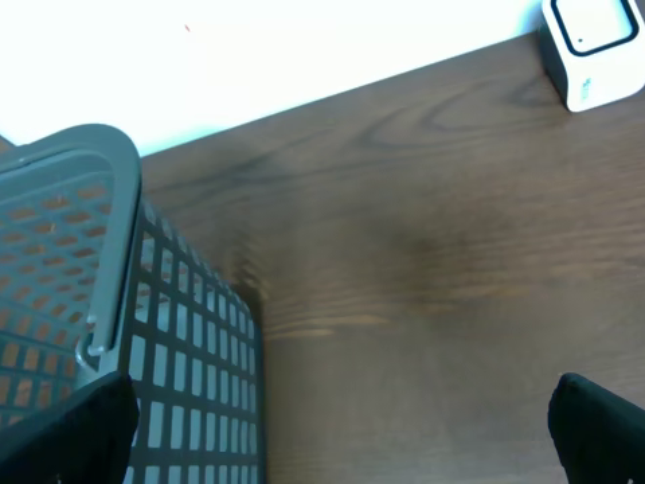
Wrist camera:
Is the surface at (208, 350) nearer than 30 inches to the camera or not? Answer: Yes.
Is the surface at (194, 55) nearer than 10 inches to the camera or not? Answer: No.
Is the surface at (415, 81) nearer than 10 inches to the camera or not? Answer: No.
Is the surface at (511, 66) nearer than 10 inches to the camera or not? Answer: No.
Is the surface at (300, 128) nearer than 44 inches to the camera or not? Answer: Yes.
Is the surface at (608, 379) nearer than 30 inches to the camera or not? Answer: Yes.
